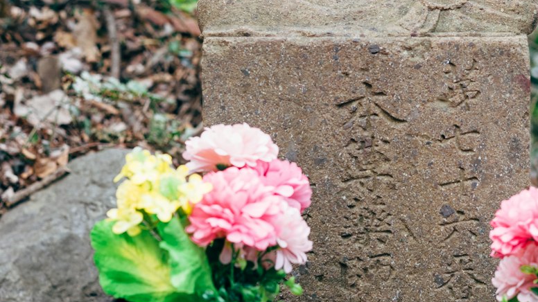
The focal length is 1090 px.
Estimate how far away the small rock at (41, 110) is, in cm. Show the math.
Edges: (14, 111), (74, 107)
Physical size ~ 26.9 cm
Size in the image = sqrt((74 - 14)**2 + (111 - 107)**2) = 60 px
Depth = focal length * physical size / size in the image = 1090 * 26.9 / 60 = 488.7 cm
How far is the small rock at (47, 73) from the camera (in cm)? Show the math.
Edges: (45, 56), (54, 90)
Physical size ~ 16.5 cm
Size in the image = sqrt((54 - 45)**2 + (90 - 56)**2) = 35 px
Depth = focal length * physical size / size in the image = 1090 * 16.5 / 35 = 513.9 cm
